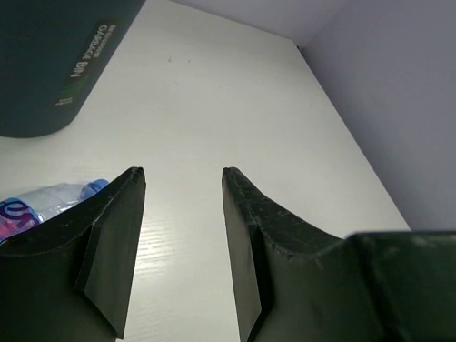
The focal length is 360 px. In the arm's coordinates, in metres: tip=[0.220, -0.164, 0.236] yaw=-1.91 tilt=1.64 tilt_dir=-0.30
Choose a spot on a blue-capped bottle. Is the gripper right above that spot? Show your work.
Blue-capped bottle: pixel (12, 213)
Spot straight below the gripper: (54, 319)
Error right in the image ≈ -0.059 m
Error up in the image ≈ 0.048 m
Image right, in the arm's axes = (cos(yaw), sin(yaw)) = (cos(-1.91), sin(-1.91)) = (-0.333, -0.943)
Image up, in the arm's axes = (-sin(yaw), cos(yaw)) = (0.943, -0.333)
Move = error right · image right + error up · image up = -0.059 · (-0.333, -0.943) + 0.048 · (0.943, -0.333) = (0.065, 0.040) m
Goal = tip + move = (0.220, -0.164) + (0.065, 0.040) = (0.285, -0.124) m
Length of the move = √(0.065² + 0.040²) = 0.076 m
Lined up (within 0.02 m)? 0.076 ≥ 0.02, so no
